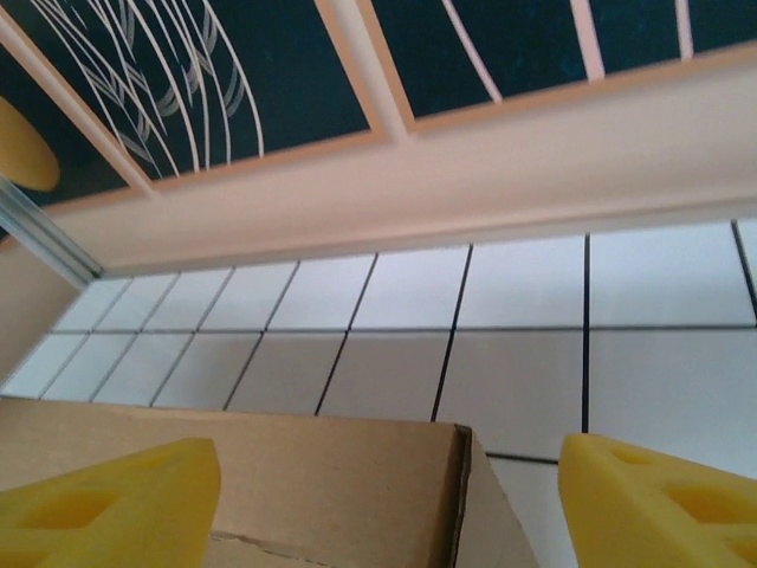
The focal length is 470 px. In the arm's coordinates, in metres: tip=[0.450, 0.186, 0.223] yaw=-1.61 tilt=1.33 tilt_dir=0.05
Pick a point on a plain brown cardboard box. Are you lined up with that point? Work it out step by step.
Plain brown cardboard box: at (327, 491)
Spot straight below the gripper: (458, 547)
Offset right in the image: about -0.039 m
Offset up in the image: about 0.020 m
Image right, in the arm's axes = (cos(yaw), sin(yaw)) = (cos(-1.61), sin(-1.61)) = (-0.039, -0.999)
Image up, in the arm's axes = (-sin(yaw), cos(yaw)) = (0.999, -0.039)
Move = offset right * image right + offset up * image up = -0.039 * (-0.039, -0.999) + 0.020 * (0.999, -0.039) = (0.022, 0.038) m
New position = tip + move = (0.450, 0.186) + (0.022, 0.038) = (0.472, 0.224) m
Distance to move = sqrt(0.022^2 + 0.038^2) = 0.044 m
Lined up (within 0.02 m)? 0.044 >= 0.02, so no
